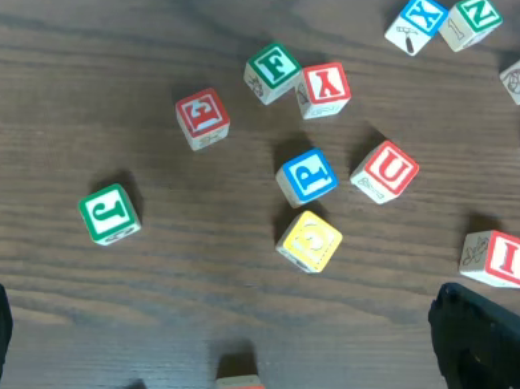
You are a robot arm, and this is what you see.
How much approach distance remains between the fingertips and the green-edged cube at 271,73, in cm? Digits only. 23.8
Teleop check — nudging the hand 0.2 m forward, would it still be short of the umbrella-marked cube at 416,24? Yep.
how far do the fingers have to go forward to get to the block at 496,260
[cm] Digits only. 15.5
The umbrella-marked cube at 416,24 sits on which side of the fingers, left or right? right
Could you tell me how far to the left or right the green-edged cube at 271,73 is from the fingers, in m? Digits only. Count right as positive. 0.040
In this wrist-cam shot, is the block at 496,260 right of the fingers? Yep.
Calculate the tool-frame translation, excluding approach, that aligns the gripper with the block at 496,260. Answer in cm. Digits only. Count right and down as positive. (18.6, 11.6)
